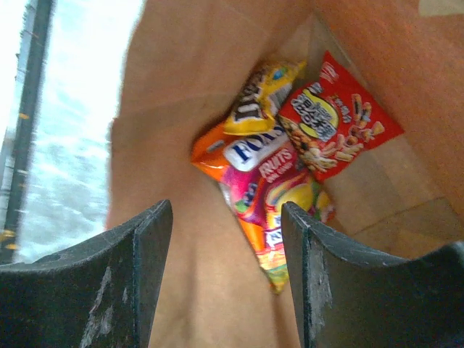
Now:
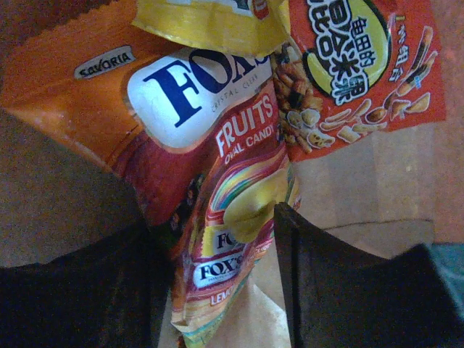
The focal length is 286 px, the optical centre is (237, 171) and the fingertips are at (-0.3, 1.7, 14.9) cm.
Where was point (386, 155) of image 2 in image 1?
[387, 163]
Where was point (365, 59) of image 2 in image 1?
[327, 117]
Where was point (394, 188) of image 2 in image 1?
[404, 182]
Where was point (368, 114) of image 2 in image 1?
[347, 142]
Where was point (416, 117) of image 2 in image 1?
[382, 135]
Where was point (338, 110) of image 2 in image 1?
[326, 144]
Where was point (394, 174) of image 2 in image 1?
[399, 173]
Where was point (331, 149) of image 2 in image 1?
[340, 167]
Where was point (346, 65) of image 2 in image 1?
[319, 123]
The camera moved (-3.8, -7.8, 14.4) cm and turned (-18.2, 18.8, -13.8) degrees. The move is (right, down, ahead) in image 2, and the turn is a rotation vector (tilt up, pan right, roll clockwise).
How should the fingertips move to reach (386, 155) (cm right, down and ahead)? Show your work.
In image 1: (387, 163)
Lens distortion: small
Without the rotation = (387, 163) rotated by (18.2, -18.8, 13.8) degrees = (294, 98)
Disparity in x = 294 - 386 = -92 px
Pixels from centre = 294 - 237 = 57 px
Depth = (focal length · move right - pixels from centre · move ahead) / disparity = (286 · (-3.8) - 57 · 14.4) / (-92) = (-1086.8 - 820.8) / (-92) = -1907.6 / (-92) = 20.7 cm
Right of the camera ≈ 10.9 cm
Down from the camera ≈ -1.2 cm
From the fingertips = (right, down, depth) - fingertips = (10.9, -1.2, 20.7) - (-0.3, 1.7, 14.9) = (11.2, -2.9, 5.8) cm
Between the fingers? no
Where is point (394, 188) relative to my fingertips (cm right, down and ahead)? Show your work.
In image 1: (404, 182)
Lens distortion: small
Without the rotation = (404, 182) rotated by (18.2, -18.8, 13.8) degrees = (301, 119)
Disparity in x = 301 - 394 = -93 px
Pixels from centre = 301 - 237 = 64 px
Depth = (focal length · move right - pixels from centre · move ahead) / disparity = (286 · (-3.8) - 64 · 14.4) / (-93) = (-1086.8 - 921.6) / (-93) = -2008.4 / (-93) = 21.6 cm
Right of the camera ≈ 12.0 cm
Down from the camera ≈ 1.2 cm
From the fingertips = (right, down, depth) - fingertips = (12.0, 1.2, 21.6) - (-0.3, 1.7, 14.9) = (12.3, -0.5, 6.7) cm
Between the fingers? no
